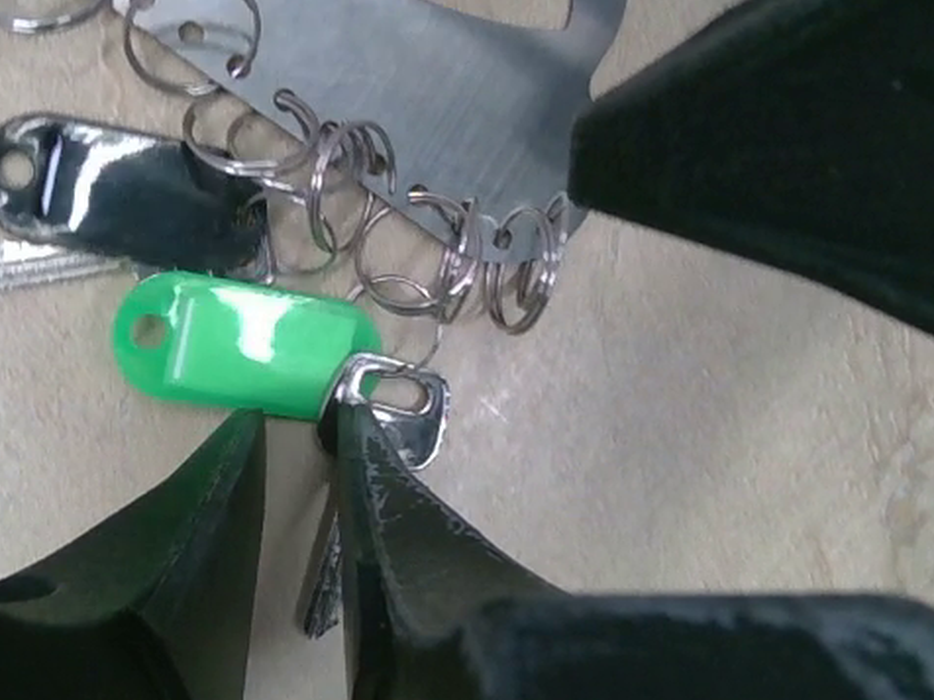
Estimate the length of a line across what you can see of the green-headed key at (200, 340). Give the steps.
Actual size ≈ 4.0 cm
Edges: (112, 327), (345, 363)
Size in pixels = sqrt((345 - 112)^2 + (363 - 327)^2) = 236 px
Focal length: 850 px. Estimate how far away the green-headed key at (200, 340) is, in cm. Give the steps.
Depth = focal length * actual size / size in pixels = 850 * 4.0 / 236 = 14.4 cm
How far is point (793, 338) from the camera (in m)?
0.179
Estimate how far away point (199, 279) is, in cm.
14.2
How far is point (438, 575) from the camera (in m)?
0.078
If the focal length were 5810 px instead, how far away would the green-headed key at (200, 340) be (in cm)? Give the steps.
Depth = focal length * actual size / size in pixels = 5810 * 4.0 / 236 = 98.5 cm
